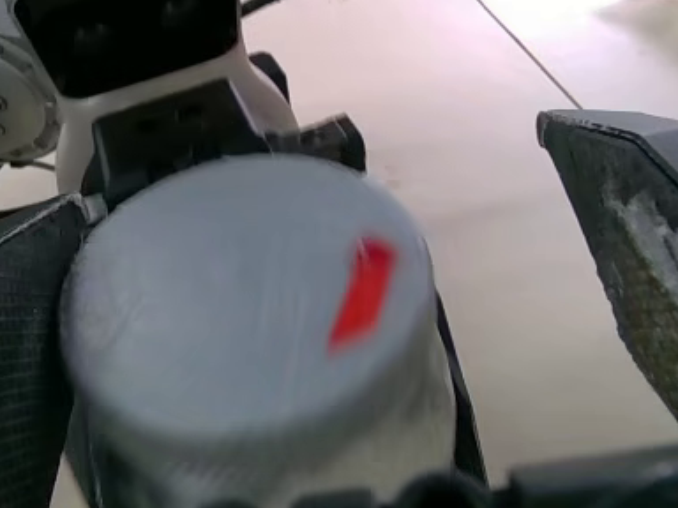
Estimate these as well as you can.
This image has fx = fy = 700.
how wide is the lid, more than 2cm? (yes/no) yes
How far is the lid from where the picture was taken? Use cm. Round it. 8cm
